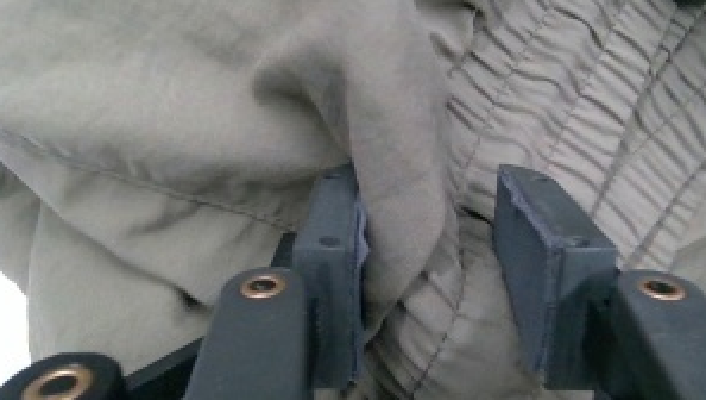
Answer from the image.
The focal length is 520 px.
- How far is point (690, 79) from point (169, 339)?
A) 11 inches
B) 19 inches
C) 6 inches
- C
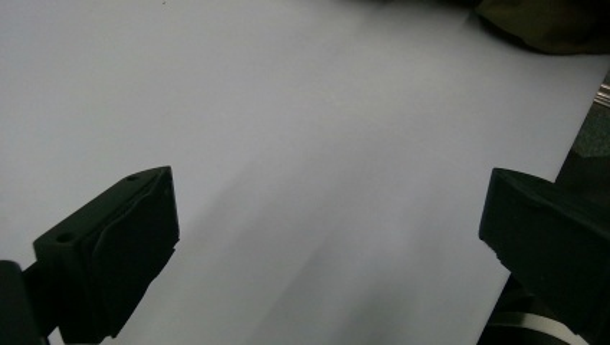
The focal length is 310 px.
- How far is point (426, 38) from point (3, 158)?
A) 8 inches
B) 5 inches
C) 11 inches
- C
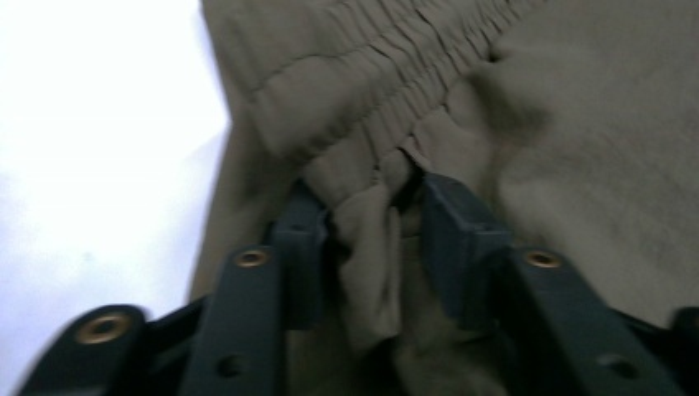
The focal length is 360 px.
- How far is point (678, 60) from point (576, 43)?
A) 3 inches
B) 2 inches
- B
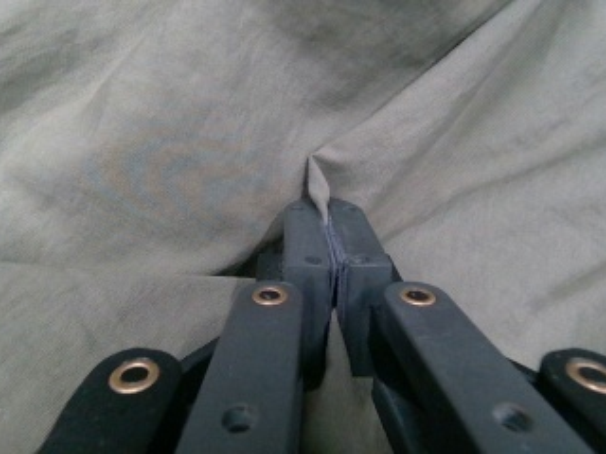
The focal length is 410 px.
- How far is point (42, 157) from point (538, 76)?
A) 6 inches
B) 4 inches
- A
